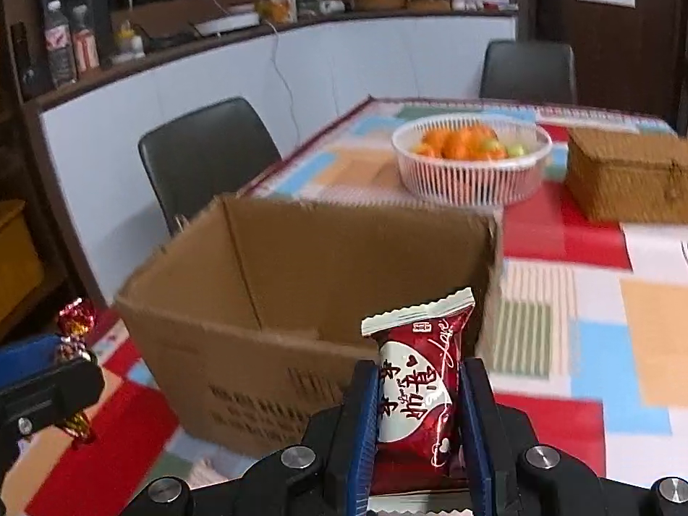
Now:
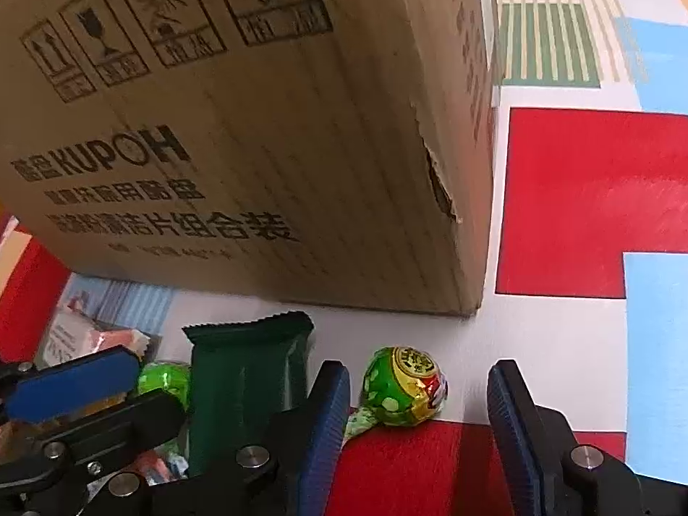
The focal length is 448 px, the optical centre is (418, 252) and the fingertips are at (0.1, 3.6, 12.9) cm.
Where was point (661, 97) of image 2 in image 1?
[585, 386]
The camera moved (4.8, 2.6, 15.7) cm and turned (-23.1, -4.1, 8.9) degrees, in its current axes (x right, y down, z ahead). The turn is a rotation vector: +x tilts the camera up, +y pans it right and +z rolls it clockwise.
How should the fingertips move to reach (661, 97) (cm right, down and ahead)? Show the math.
Match in image 1: (585, 386)
Lens distortion: too large to triangulate
Depth ≈ 19.7 cm
Right of the camera ≈ 12.6 cm
Down from the camera ≈ -8.0 cm
Offset = (right, down, depth) - fingertips = (12.6, -8.0, 19.7) - (0.1, 3.6, 12.9) = (12.5, -11.6, 6.8) cm
Would closing now pinch that exact spot? no
